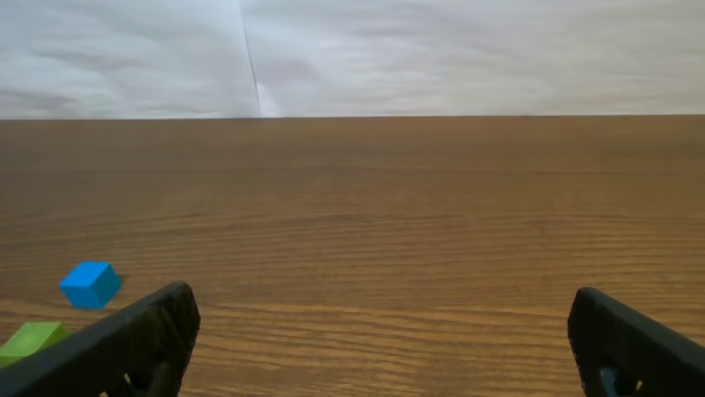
Tell me the along-axis distance from the gripper's tips to the small green cube at <38, 335>.
a. 10.7 centimetres
b. 6.4 centimetres
c. 18.0 centimetres
=> a. 10.7 centimetres
Tell me the along-axis distance from the gripper's tips to the small blue cube at <91, 283>.
a. 4.1 centimetres
b. 8.0 centimetres
c. 15.8 centimetres
=> c. 15.8 centimetres
Report the horizontal and vertical correction that brings the gripper in line with the small green cube at <38, 335>.
a. left: 23.5 centimetres, up: 14.1 centimetres
b. right: 23.5 centimetres, down: 14.1 centimetres
c. right: 23.5 centimetres, up: 14.1 centimetres
d. left: 23.5 centimetres, down: 14.1 centimetres
=> d. left: 23.5 centimetres, down: 14.1 centimetres
How far should the hand move laterally to line up with the small blue cube at <91, 283>?
a. right: 23.4 centimetres
b. left: 23.4 centimetres
=> b. left: 23.4 centimetres
